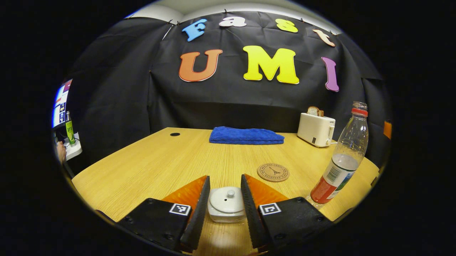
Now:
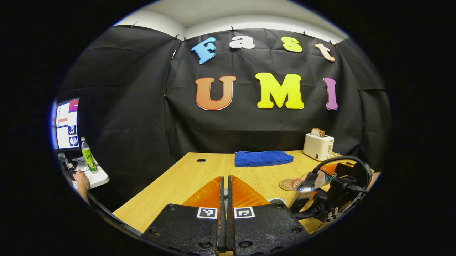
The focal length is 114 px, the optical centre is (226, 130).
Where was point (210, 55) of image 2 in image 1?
[199, 33]
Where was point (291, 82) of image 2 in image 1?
[284, 56]
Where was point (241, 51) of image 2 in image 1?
[231, 29]
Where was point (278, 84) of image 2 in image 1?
[268, 56]
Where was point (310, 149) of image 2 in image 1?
[306, 132]
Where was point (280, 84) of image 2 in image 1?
[271, 56]
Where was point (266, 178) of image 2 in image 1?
[241, 157]
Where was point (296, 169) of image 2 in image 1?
[287, 152]
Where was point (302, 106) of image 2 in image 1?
[296, 82]
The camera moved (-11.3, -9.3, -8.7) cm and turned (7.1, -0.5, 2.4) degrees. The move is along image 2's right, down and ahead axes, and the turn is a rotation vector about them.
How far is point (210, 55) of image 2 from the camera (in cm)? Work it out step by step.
Match in image 1: (199, 33)
Lens distortion: too large to triangulate
Depth by eye ≈ 76.8 cm
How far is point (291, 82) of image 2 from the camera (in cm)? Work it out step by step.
Match in image 1: (284, 56)
Lens distortion: too large to triangulate
Depth by eye ≈ 64.2 cm
